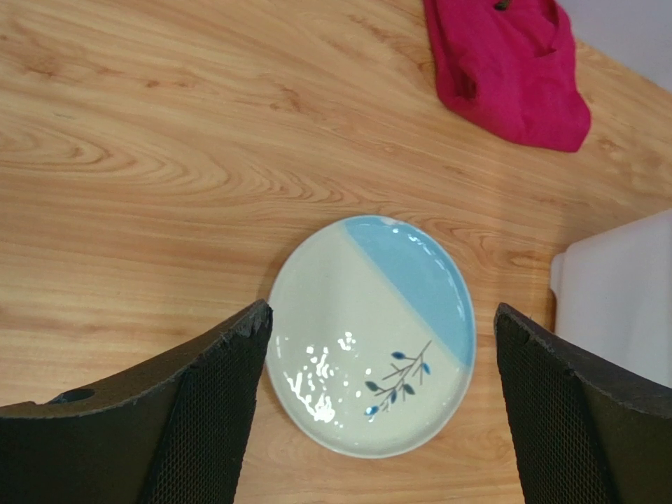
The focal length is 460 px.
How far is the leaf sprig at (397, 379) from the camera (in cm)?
42.6
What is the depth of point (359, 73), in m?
0.448
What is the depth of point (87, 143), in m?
0.321
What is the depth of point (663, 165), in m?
0.704
